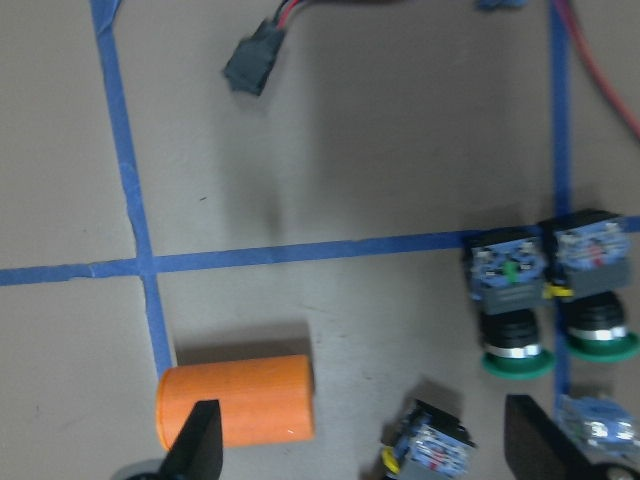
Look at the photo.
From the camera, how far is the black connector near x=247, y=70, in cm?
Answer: 23.5 cm
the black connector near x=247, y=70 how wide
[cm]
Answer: 2.0 cm
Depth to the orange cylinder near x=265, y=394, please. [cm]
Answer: 24.5 cm
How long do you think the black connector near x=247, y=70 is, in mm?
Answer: 38 mm
